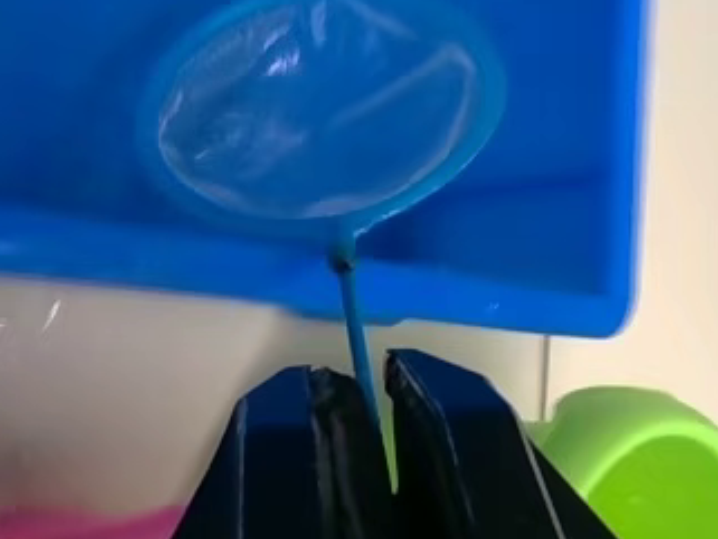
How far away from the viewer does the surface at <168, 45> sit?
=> Close to 22.0 centimetres.
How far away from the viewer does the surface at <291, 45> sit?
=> Close to 19.6 centimetres.
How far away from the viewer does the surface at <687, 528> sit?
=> Close to 26.2 centimetres.
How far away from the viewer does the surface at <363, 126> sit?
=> Close to 18.8 centimetres.
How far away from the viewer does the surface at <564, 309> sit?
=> Close to 21.8 centimetres.
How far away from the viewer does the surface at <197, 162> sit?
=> Close to 18.3 centimetres.
